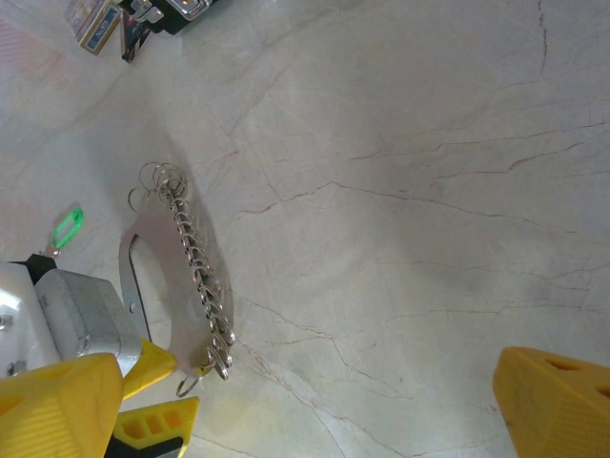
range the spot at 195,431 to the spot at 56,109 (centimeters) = 39.8
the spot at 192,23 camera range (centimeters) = 32.5
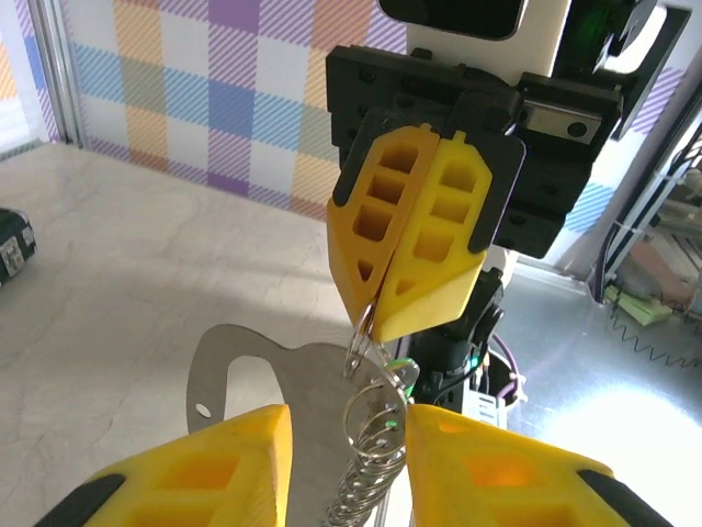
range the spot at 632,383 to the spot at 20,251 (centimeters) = 78.1
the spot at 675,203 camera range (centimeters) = 102.7
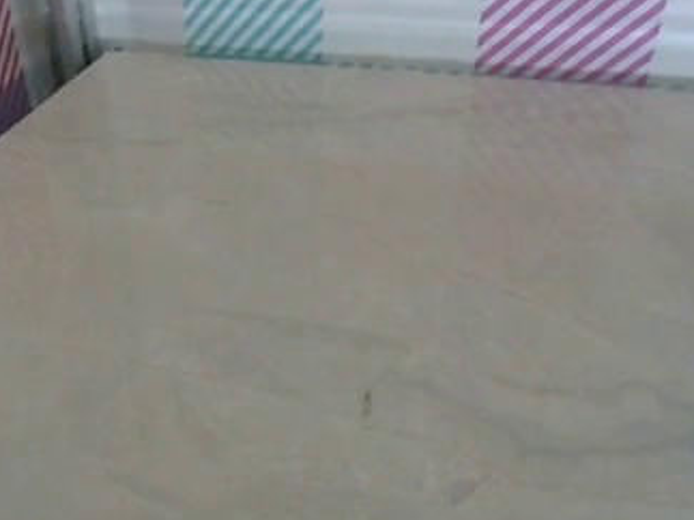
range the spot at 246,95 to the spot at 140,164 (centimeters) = 8.7
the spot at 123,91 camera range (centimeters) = 46.2
